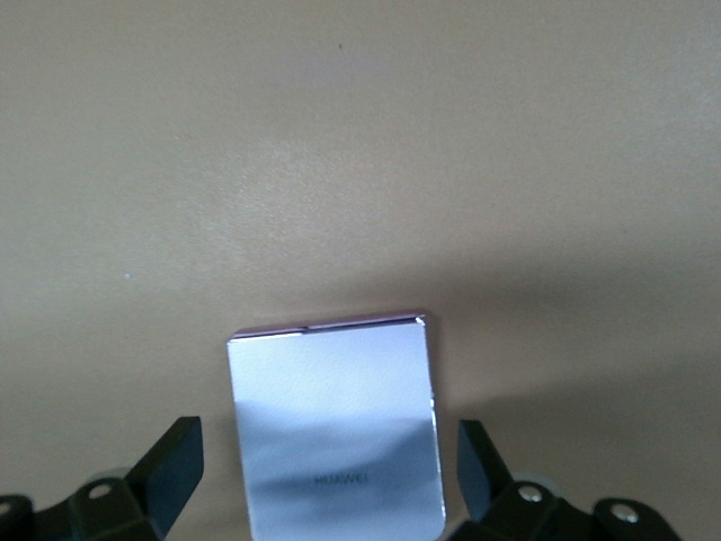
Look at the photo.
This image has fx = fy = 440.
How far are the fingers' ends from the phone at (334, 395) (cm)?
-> 1.6cm
